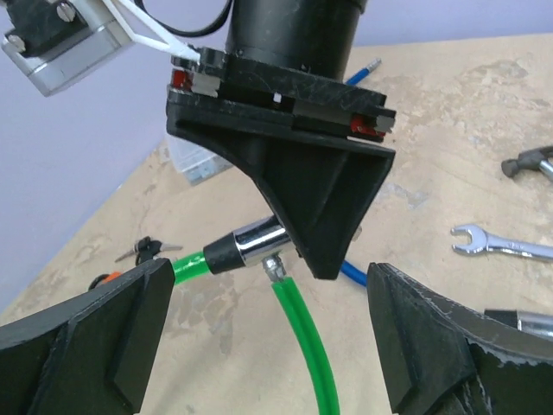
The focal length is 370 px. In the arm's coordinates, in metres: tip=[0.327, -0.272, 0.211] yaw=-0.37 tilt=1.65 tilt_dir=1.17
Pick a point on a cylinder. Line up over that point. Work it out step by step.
Cylinder: pixel (257, 245)
Going straight down, the gripper lands at: (324, 363)
Gap right in the image ≈ -0.017 m
Gap up in the image ≈ 0.039 m
Image right, in the arm's axes = (cos(yaw), sin(yaw)) = (cos(-0.37), sin(-0.37)) = (0.932, -0.362)
Image up, in the arm's axes = (-sin(yaw), cos(yaw)) = (0.362, 0.932)
Move = gap right × image right + gap up × image up = -0.017 × (0.932, -0.362) + 0.039 × (0.362, 0.932) = (-0.002, 0.043) m
Target = tip + move = (0.327, -0.272) + (-0.002, 0.043) = (0.325, -0.229) m
Length of the move = √((-0.002)² + 0.043²) = 0.043 m
Lined up already (within 0.02 m)? 0.043 ≥ 0.02, so no
